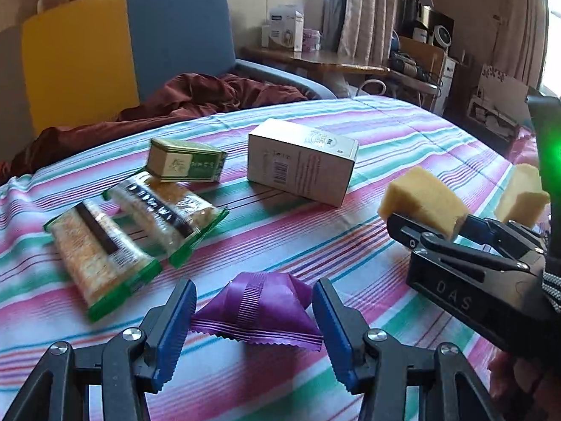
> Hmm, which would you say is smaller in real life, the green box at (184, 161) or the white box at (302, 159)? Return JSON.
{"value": "green box"}
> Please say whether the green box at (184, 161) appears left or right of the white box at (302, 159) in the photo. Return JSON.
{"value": "left"}
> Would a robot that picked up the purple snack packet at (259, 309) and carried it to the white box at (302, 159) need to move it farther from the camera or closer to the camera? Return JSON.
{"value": "farther"}
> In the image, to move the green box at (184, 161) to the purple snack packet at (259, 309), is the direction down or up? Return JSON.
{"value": "down"}
